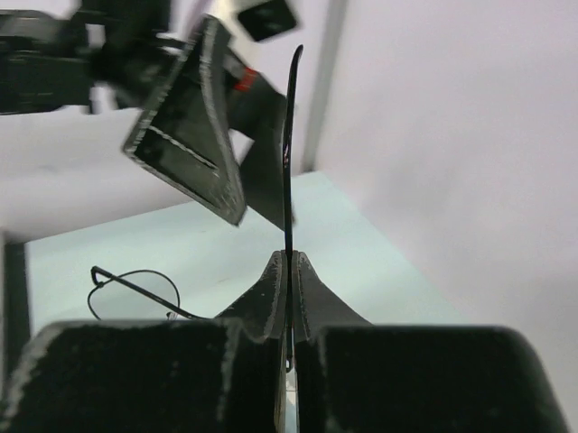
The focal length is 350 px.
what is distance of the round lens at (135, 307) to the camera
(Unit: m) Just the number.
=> 0.620
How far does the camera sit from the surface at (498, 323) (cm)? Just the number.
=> 60.7
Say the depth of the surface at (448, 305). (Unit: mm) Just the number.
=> 699
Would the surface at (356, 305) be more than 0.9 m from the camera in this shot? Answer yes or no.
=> No.
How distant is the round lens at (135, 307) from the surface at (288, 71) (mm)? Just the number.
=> 589
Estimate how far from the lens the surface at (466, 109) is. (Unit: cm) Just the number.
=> 56.3
